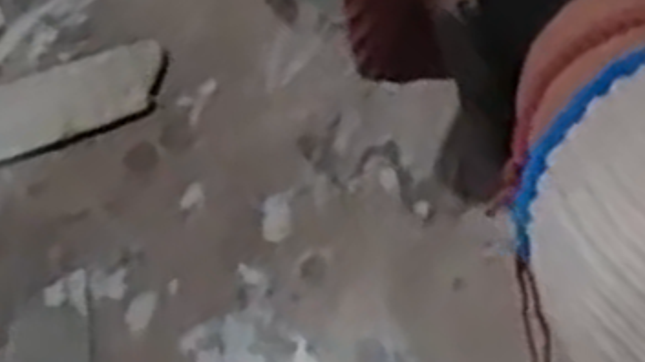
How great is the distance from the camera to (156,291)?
335 millimetres

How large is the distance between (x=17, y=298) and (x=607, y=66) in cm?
18.0

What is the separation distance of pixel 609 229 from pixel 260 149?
0.17 meters

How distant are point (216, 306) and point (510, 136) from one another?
126 mm

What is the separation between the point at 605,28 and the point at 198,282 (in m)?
0.15

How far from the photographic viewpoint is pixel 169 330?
33.0cm

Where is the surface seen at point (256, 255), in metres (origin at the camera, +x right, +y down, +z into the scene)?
(-0.016, 0.018, 0.340)

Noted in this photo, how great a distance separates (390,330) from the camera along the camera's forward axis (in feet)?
1.08

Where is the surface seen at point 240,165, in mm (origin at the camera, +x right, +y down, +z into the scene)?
(-20, -4, 350)

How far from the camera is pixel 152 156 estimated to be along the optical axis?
13.77 inches

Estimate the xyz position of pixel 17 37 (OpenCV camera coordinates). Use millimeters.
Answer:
(-79, -37, 369)

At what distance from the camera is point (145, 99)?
1.169 ft

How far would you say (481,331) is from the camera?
0.33 meters

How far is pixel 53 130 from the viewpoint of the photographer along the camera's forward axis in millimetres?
353

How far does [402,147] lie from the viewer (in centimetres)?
35.0

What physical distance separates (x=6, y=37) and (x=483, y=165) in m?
0.13

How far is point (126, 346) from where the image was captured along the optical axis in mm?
329

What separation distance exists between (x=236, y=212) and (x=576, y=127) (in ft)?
0.51
